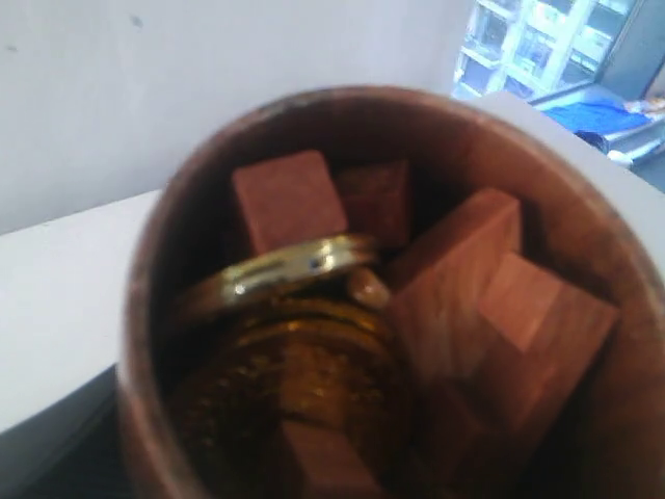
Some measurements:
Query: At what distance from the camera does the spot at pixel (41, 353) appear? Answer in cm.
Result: 40.6 centimetres.
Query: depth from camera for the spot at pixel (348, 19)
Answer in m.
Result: 0.581 metres.
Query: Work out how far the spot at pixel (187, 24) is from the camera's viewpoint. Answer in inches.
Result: 19.2 inches.
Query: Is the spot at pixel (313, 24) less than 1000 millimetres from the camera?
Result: Yes.
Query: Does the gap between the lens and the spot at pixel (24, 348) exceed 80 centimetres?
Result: No.
